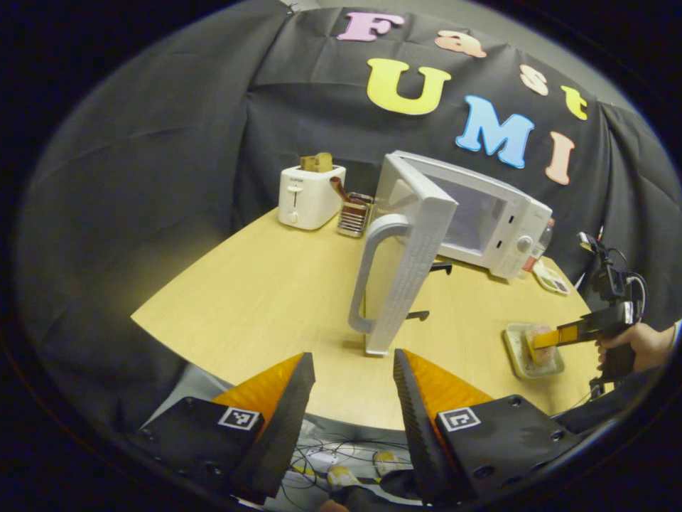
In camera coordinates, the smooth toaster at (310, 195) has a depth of 21.9 in.
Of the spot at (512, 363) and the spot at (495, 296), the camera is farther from the spot at (495, 296).
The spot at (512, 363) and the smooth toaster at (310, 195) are 24.9 in apart.
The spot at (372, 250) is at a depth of 8.4 in.
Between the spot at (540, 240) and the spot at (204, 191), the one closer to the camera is the spot at (540, 240).
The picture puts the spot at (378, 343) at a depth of 11.3 in.
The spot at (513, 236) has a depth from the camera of 17.8 in.
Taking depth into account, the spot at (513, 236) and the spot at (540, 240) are 6.2 in apart.
